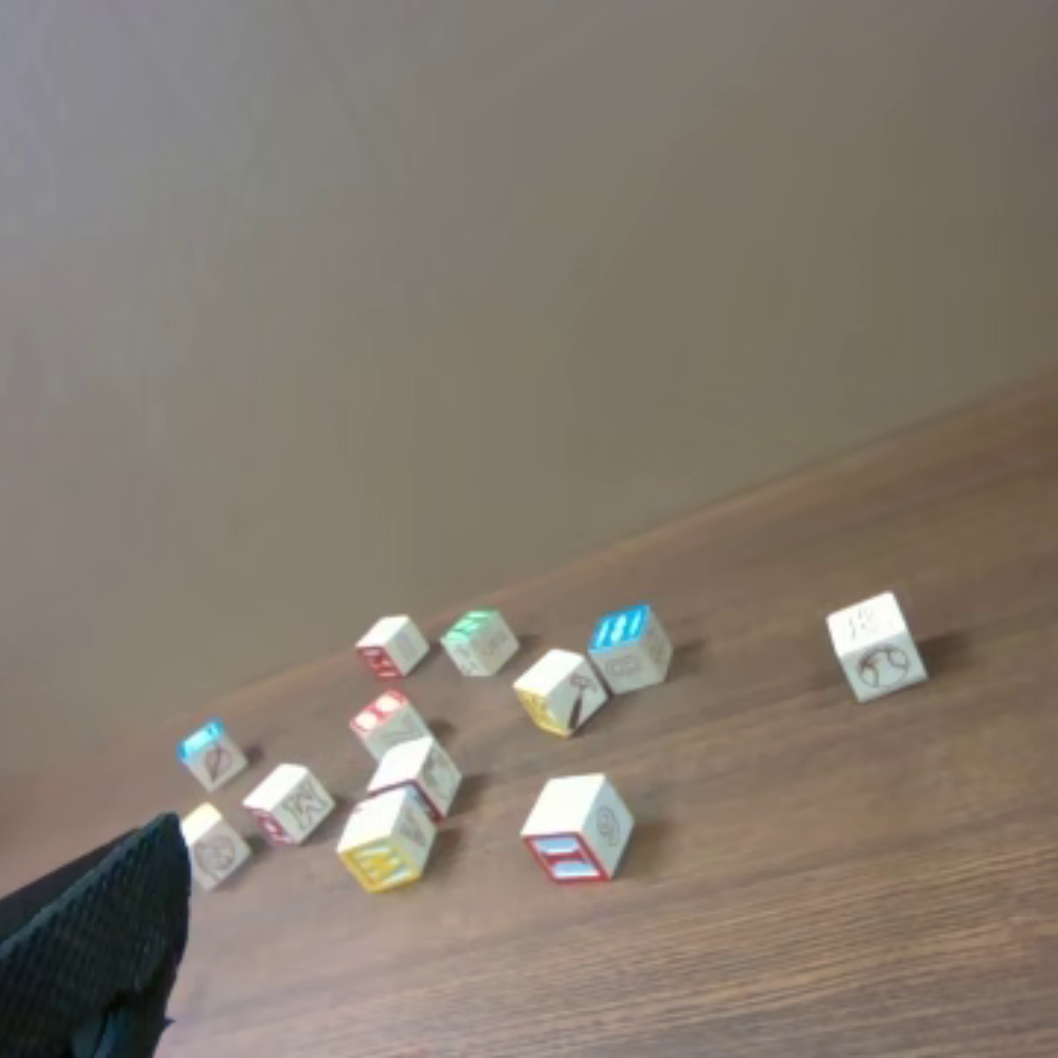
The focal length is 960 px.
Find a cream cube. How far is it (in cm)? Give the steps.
Pixel: (577, 833)
Opposite edges: (553, 881), (605, 779)
Size in the image = √((605 − 553)² + (881 − 779)²) = 114 px
Physical size ≈ 4.7 cm
Depth = focal length × physical size ÷ size in the image = 960 × 4.7 ÷ 114 = 39.6 cm
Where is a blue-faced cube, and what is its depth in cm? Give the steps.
Pixel: (630, 648)
Opposite edges: (617, 612), (642, 687)
Size in the image = √((642 − 617)² + (687 − 612)²) = 79 px
Physical size ≈ 4.0 cm
Depth = focal length × physical size ÷ size in the image = 960 × 4.0 ÷ 79 = 48.6 cm
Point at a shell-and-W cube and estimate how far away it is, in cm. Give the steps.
Pixel: (562, 695)
Opposite edges: (536, 661), (584, 721)
Size in the image = √((584 − 536)² + (721 − 661)²) = 77 px
Physical size ≈ 3.8 cm
Depth = focal length × physical size ÷ size in the image = 960 × 3.8 ÷ 77 = 47.4 cm
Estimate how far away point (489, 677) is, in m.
0.573
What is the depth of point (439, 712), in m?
0.566
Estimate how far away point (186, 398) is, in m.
0.653
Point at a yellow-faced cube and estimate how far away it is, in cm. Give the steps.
Pixel: (386, 839)
Opposite edges: (340, 860), (431, 824)
Size in the image = √((431 − 340)² + (860 − 824)²) = 98 px
Physical size ≈ 4.2 cm
Depth = focal length × physical size ÷ size in the image = 960 × 4.2 ÷ 98 = 41.1 cm
